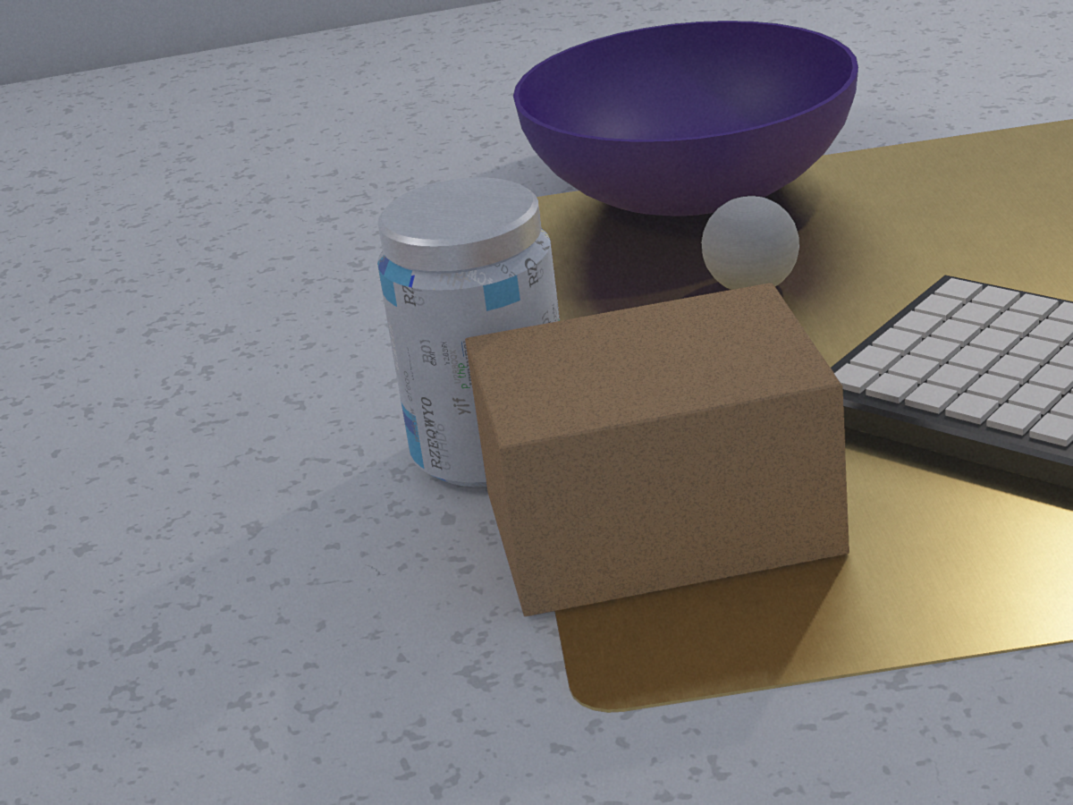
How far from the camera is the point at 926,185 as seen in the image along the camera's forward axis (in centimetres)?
103.5

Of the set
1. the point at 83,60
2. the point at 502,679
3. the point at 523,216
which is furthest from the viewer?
the point at 83,60

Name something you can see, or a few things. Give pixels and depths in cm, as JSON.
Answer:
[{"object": "ball", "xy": [750, 243], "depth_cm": 91.3}, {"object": "bowl", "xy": [688, 102], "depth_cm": 112.5}]

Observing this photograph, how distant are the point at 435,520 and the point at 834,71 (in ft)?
1.36

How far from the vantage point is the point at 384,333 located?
0.96m

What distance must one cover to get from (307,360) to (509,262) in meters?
0.20

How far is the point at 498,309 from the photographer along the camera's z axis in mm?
766

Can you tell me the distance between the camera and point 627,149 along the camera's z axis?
3.179 feet

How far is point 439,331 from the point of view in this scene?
77.0cm

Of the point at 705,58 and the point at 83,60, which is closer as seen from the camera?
the point at 705,58

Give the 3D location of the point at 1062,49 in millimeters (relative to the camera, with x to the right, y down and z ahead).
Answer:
(334, -224, 1200)

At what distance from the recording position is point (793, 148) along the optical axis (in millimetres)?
980

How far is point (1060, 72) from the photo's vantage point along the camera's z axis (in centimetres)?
116.5

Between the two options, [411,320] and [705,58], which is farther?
[705,58]

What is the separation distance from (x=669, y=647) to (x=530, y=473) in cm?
8.2

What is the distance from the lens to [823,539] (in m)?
0.73

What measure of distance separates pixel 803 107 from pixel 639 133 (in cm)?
9.8

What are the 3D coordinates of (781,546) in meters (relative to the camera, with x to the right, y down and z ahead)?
(0.094, 0.055, 0.728)
